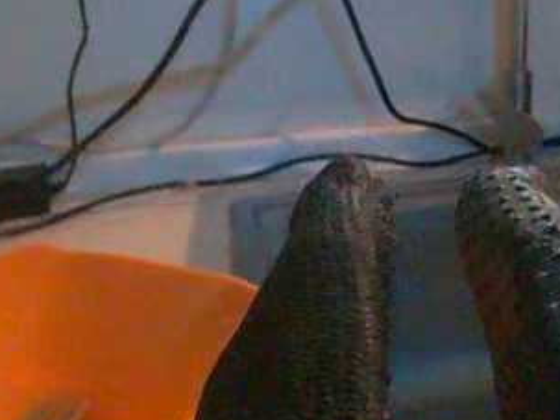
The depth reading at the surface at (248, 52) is 62.3 cm.
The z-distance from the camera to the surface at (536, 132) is 59.4 cm.
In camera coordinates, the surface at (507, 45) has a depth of 62.7 cm.
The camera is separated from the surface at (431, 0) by 61.3 cm.
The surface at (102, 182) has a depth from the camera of 63.3 cm.
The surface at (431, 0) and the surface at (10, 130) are 35.7 cm apart.
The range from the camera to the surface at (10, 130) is 61.9 cm.
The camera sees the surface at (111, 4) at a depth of 59.2 cm.
